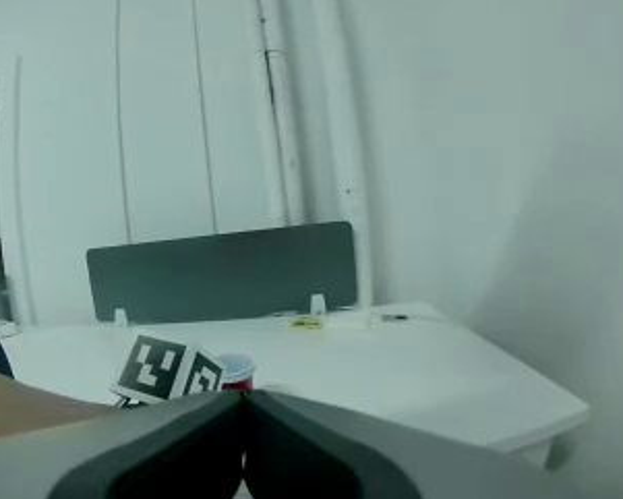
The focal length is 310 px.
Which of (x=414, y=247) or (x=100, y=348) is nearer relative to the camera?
(x=100, y=348)

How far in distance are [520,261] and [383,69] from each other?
734 mm

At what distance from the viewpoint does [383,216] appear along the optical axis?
100.1 centimetres

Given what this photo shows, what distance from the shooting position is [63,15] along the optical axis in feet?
2.607

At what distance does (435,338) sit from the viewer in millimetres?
642

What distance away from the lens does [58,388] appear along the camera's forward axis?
44.0 cm

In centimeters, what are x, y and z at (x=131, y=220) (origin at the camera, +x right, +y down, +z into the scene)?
(-58.3, -9.5, 90.9)

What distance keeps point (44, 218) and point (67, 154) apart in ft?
0.814

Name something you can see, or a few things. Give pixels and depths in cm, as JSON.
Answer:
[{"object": "cup", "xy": [239, 373], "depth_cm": 39.2}]

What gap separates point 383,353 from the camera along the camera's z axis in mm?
599

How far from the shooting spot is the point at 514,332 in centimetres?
63.6

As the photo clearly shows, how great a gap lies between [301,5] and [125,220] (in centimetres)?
95.2

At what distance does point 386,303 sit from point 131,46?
48.79 inches

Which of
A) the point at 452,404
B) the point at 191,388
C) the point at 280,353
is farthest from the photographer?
the point at 280,353

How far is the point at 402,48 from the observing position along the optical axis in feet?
3.107

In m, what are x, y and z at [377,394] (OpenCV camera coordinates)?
(0.104, 0.216, 0.454)

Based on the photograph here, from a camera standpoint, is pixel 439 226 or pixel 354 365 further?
pixel 439 226

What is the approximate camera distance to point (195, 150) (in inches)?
36.17
